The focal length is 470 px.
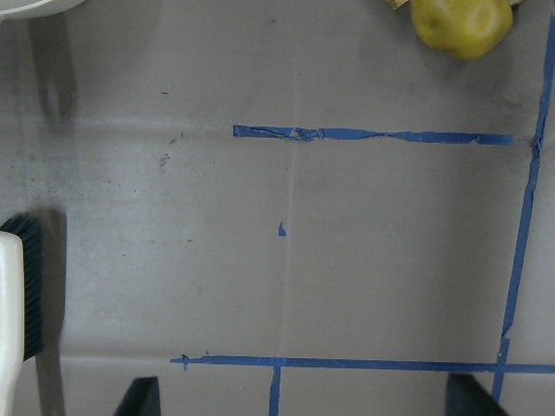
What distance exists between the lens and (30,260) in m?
0.445

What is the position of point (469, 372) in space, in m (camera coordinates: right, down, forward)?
(0.204, 0.176, 0.499)

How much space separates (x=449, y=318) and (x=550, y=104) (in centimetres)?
23.0

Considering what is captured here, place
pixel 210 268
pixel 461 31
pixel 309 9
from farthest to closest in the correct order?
pixel 210 268 > pixel 309 9 > pixel 461 31

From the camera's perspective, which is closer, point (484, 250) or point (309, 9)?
point (309, 9)

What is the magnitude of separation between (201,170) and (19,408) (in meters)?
0.331

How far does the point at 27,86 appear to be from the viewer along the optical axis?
432mm

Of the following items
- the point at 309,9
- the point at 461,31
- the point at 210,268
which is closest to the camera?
the point at 461,31

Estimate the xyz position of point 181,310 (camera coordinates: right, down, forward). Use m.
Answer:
(-0.099, 0.105, 0.479)

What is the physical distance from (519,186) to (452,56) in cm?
14.3

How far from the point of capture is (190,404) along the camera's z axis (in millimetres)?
501

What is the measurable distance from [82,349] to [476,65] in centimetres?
48.2

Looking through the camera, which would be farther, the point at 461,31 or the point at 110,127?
the point at 110,127

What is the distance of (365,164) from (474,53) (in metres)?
0.132

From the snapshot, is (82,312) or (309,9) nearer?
(309,9)

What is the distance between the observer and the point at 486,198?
0.462m

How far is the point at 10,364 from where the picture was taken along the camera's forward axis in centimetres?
42.5

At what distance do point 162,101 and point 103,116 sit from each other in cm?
5.8

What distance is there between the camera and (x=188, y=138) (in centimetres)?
44.4

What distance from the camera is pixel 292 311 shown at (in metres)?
0.482

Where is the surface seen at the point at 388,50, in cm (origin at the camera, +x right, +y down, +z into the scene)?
(10.1, -14.5, 43.2)

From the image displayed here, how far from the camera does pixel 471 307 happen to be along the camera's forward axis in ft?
1.590

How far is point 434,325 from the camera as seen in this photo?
488 mm
